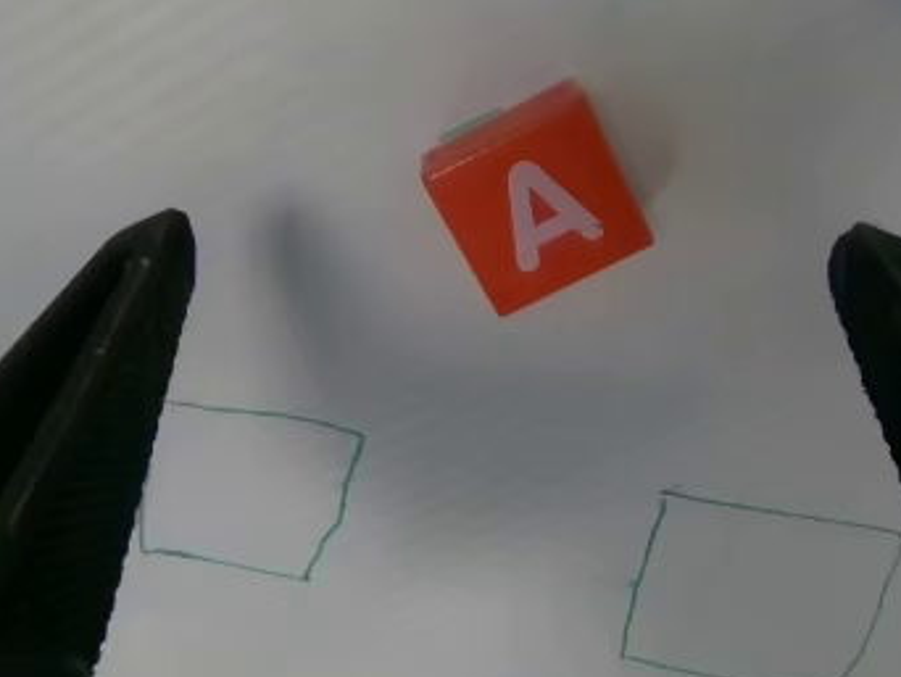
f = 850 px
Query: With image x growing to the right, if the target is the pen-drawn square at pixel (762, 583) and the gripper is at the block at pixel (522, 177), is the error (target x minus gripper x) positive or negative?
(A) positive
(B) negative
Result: (A)
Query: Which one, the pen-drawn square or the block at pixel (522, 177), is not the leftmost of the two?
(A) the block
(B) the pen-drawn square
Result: (B)
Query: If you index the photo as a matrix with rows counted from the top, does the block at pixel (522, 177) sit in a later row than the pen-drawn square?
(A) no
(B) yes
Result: (A)
